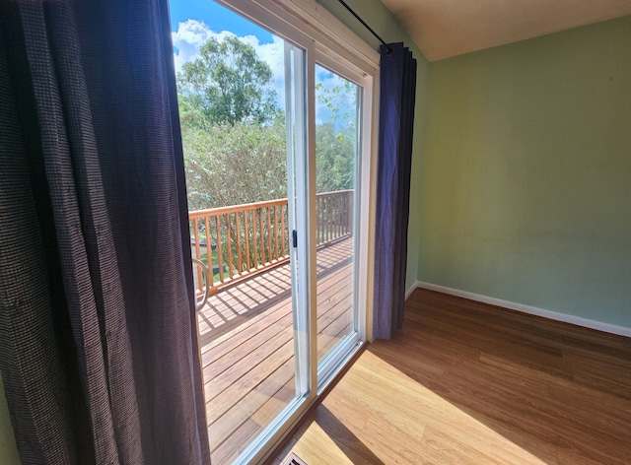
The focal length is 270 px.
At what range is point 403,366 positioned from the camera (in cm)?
188

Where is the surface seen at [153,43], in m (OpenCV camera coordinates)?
(-0.34, -0.40, 0.58)

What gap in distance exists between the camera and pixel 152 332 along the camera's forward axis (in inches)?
26.1

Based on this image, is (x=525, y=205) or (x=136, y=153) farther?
(x=525, y=205)

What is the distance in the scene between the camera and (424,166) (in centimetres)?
283

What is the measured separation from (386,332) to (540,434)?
97cm

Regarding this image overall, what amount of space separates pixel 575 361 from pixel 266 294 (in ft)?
7.82

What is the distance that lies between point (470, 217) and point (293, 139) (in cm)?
217

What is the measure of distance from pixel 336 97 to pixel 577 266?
242 centimetres

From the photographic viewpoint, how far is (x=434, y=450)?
1.33 meters

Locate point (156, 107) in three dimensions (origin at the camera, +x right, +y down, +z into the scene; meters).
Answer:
(-0.35, -0.27, 0.60)

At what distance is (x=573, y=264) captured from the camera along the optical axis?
2305mm

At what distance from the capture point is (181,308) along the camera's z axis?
689 mm

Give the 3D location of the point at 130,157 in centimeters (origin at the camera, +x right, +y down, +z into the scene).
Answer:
(-40, -16, 59)

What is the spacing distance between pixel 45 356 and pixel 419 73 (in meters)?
2.88

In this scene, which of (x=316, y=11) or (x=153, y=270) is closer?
(x=153, y=270)

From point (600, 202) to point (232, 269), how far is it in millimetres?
2981

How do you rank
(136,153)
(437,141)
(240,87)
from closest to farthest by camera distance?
1. (136,153)
2. (240,87)
3. (437,141)

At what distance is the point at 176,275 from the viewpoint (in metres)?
0.67

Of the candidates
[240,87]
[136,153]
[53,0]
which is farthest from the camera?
[240,87]

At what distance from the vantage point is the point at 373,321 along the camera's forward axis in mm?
2135

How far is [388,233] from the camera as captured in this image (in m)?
1.93

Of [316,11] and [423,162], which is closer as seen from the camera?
[316,11]
